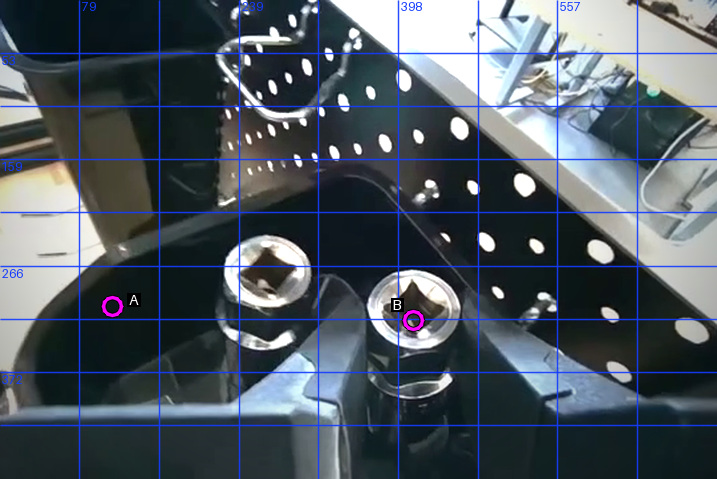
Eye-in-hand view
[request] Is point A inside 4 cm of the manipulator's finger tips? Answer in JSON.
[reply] {"answer": false}
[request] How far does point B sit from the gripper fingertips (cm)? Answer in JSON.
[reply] {"answer_cm": 1.4}
